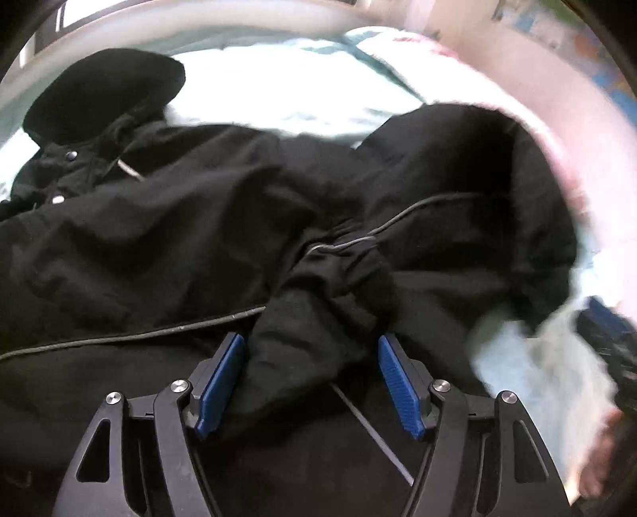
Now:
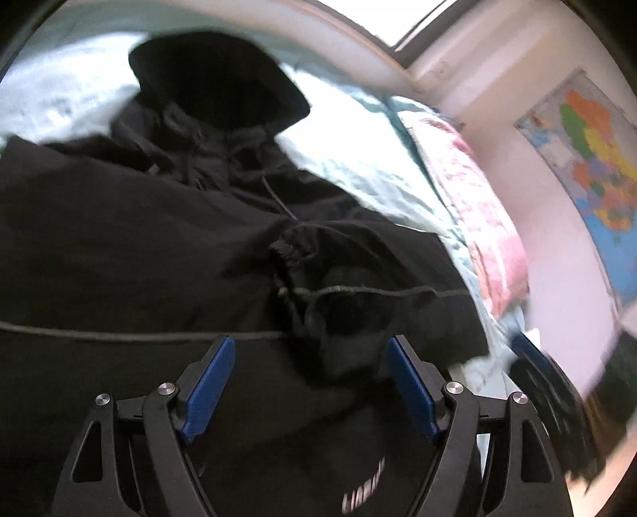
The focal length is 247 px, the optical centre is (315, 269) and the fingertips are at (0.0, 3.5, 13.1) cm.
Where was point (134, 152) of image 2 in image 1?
[17, 202]
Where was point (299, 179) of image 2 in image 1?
[158, 140]
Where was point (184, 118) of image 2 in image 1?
[57, 150]
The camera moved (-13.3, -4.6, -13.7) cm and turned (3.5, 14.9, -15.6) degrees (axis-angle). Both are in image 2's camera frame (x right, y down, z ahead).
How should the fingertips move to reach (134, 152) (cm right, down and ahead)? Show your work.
Same point in image 1: (17, 202)
Lens distortion: too large to triangulate
Depth ≈ 16.3 cm
Right of the camera ≈ -16.8 cm
Down from the camera ≈ -10.9 cm
Offset = (right, down, depth) − fingertips = (-16.8, -10.9, 16.3) − (0.0, 3.5, 13.1) = (-16.8, -14.4, 3.2) cm
Between the fingers? no
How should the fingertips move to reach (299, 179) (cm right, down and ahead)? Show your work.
Same point in image 1: (158, 140)
Lens distortion: too large to triangulate
Depth ≈ 28.9 cm
Right of the camera ≈ -2.0 cm
Down from the camera ≈ -11.2 cm
Offset = (right, down, depth) − fingertips = (-2.0, -11.2, 28.9) − (0.0, 3.5, 13.1) = (-2.0, -14.7, 15.8) cm
Between the fingers? no
